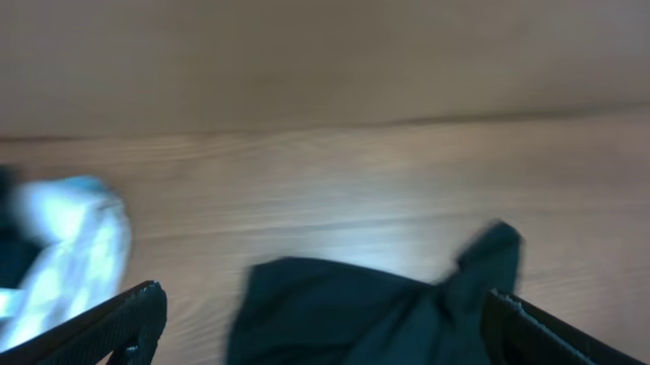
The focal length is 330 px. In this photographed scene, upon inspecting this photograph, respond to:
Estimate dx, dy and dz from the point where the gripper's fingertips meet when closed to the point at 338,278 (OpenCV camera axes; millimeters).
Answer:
(18, 97, 359)

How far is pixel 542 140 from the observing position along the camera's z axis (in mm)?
562

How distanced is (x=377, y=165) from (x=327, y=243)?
0.487 feet

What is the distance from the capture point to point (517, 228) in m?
0.502

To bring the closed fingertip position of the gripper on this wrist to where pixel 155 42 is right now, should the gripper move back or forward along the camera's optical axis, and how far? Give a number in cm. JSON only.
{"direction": "forward", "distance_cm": 23.4}

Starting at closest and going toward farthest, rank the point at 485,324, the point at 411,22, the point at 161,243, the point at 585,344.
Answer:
1. the point at 585,344
2. the point at 485,324
3. the point at 411,22
4. the point at 161,243

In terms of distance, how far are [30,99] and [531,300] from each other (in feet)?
2.333

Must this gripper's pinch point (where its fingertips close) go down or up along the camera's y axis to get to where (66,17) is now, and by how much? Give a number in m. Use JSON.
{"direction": "up", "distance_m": 0.182}

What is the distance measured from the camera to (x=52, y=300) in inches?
14.38

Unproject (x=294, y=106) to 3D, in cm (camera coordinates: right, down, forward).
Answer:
(-4.6, -11.0, 47.5)

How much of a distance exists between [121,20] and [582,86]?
62.1 cm

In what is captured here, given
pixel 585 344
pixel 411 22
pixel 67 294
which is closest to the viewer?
pixel 585 344

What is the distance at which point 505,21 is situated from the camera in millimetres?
356

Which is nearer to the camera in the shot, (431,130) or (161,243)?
(161,243)

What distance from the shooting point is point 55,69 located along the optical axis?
1.155 ft

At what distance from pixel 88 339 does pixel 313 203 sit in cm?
43.3

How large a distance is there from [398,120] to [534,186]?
0.800 ft

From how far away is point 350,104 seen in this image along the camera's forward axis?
0.485 metres

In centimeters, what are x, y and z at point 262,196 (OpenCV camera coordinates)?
(-9.6, 1.9, 49.7)

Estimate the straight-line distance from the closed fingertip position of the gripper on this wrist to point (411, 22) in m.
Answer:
0.329

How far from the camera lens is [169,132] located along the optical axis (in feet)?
1.684

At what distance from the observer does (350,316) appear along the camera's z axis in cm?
43.3

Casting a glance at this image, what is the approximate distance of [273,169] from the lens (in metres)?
0.513

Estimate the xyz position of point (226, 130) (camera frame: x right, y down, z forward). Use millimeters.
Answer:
(-157, -84, 521)

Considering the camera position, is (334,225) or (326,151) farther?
(326,151)

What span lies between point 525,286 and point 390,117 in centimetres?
32.1

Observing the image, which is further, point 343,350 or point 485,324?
point 343,350
